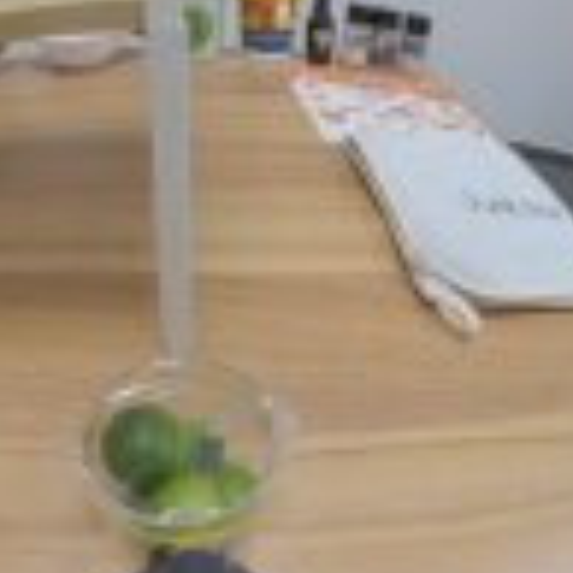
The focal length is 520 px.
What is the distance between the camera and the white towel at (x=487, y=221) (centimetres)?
The camera is 32.8 centimetres from the white towel at (x=487, y=221).
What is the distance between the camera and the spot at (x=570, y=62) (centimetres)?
The camera is 206.2 centimetres from the spot at (x=570, y=62).
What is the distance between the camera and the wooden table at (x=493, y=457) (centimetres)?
The camera is 21.6 centimetres from the wooden table at (x=493, y=457).
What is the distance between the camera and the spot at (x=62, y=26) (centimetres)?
The camera is 12.5 centimetres from the spot at (x=62, y=26).
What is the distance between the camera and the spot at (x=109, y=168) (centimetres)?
The camera is 35.1 centimetres from the spot at (x=109, y=168).
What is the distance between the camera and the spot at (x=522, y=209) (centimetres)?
The camera is 35.4 centimetres from the spot at (x=522, y=209).
